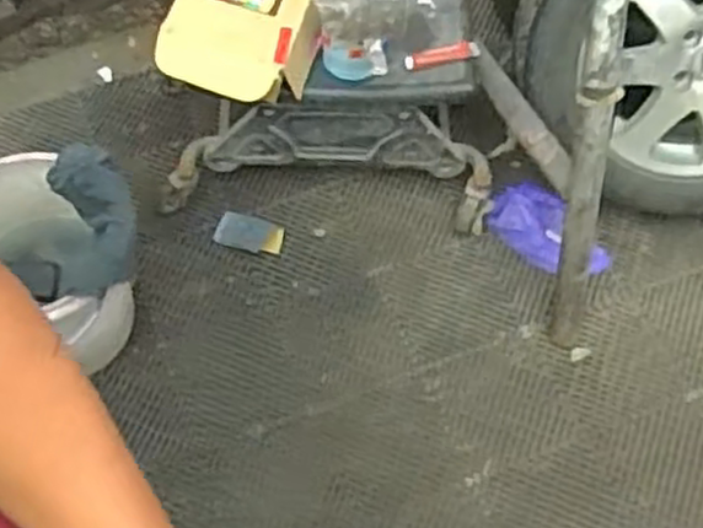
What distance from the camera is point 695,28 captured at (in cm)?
151.6

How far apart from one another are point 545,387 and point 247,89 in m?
0.719

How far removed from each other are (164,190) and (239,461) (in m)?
0.511

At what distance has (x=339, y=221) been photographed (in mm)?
1724

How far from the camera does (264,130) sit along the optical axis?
158.3 centimetres

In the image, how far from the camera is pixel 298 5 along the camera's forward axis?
1453 millimetres

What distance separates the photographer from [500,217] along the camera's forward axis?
1.709m

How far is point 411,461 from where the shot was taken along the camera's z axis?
5.047 ft

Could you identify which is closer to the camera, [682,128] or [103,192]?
[103,192]

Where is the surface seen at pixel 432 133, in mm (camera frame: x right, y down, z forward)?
(136, -224, 1589)

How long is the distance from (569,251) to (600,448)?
339 mm

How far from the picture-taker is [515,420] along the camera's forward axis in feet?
5.224

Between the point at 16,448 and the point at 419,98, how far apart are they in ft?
3.761

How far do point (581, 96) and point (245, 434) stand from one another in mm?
750

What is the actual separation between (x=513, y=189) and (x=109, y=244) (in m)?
0.751

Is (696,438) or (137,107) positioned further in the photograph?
(137,107)

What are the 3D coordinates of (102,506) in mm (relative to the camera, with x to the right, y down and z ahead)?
(-129, 126, 469)

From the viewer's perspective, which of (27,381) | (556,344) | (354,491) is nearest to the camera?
(27,381)

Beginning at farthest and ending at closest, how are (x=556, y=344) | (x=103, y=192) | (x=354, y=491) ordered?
(x=556, y=344)
(x=354, y=491)
(x=103, y=192)

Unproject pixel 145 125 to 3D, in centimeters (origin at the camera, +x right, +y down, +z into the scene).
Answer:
(-40.7, -27.4, 178.4)

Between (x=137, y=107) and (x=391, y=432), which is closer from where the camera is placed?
(x=391, y=432)

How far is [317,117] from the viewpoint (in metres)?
1.543

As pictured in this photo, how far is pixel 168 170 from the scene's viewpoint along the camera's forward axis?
5.529ft
